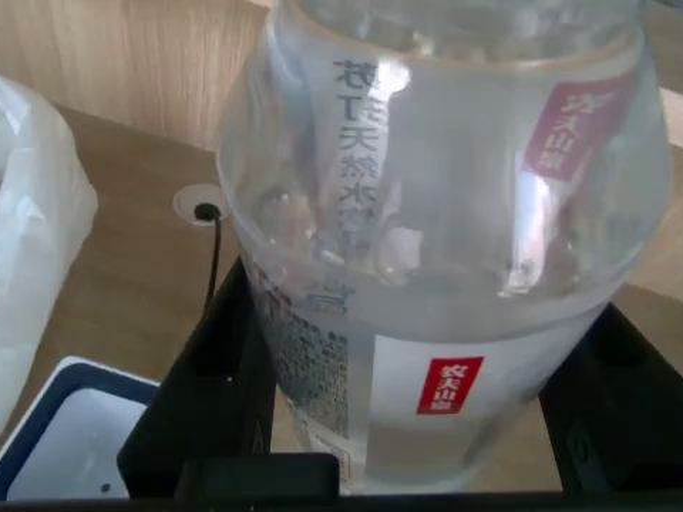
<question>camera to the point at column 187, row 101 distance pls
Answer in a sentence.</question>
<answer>Looking through the camera, the point at column 187, row 101 is about 47.9 cm away.</answer>
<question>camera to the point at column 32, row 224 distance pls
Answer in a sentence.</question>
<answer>Looking through the camera, the point at column 32, row 224 is about 30.2 cm away.</answer>
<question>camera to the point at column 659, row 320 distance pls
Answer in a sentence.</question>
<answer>Looking through the camera, the point at column 659, row 320 is about 52.6 cm away.</answer>
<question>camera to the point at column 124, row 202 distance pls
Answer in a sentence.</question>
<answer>Looking through the camera, the point at column 124, row 202 is about 45.1 cm away.</answer>
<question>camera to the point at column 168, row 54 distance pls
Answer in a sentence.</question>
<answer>Looking through the camera, the point at column 168, row 54 is about 44.7 cm away.</answer>
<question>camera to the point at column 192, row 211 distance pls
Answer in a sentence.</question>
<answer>Looking through the camera, the point at column 192, row 211 is about 46.5 cm away.</answer>
